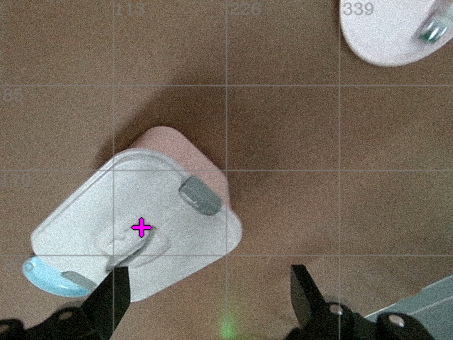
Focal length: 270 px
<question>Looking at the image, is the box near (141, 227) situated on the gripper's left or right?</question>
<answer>left</answer>
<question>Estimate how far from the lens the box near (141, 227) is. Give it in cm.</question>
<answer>about 41.8 cm</answer>
